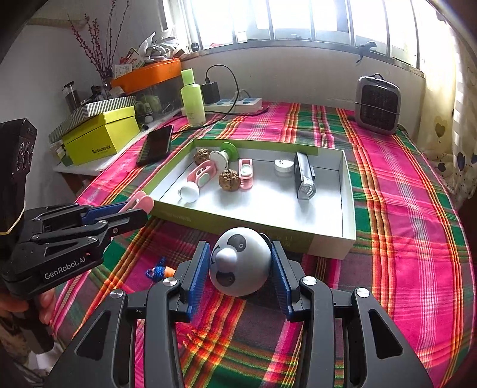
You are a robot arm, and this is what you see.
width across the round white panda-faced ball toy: 3.8 centimetres
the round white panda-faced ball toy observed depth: 10.4 centimetres
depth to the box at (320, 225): 18.1 centimetres
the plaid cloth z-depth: 10.3 centimetres
